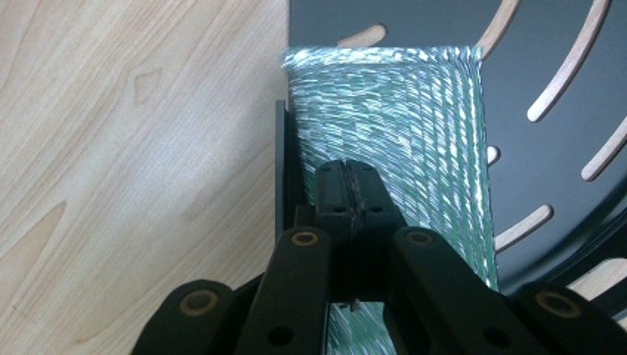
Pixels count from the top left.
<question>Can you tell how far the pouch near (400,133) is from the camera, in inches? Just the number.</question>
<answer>5.4</answer>
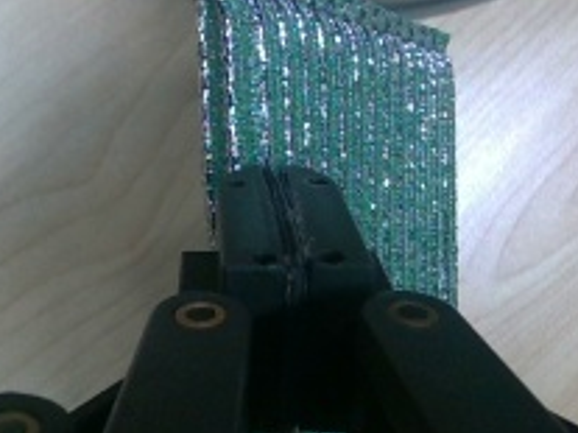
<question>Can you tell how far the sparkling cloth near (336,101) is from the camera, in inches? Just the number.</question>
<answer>6.1</answer>
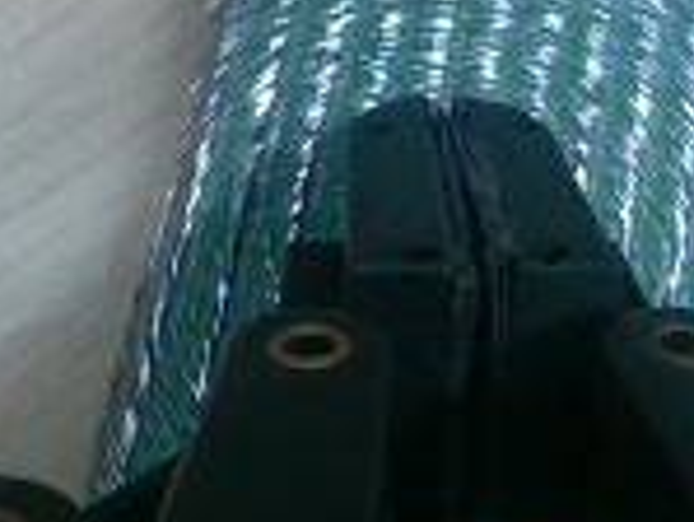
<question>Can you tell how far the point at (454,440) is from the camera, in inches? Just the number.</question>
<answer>3.3</answer>
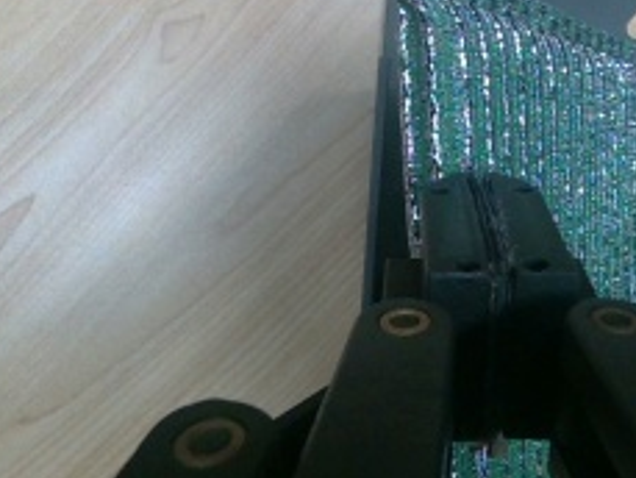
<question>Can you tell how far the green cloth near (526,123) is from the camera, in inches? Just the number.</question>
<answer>5.7</answer>
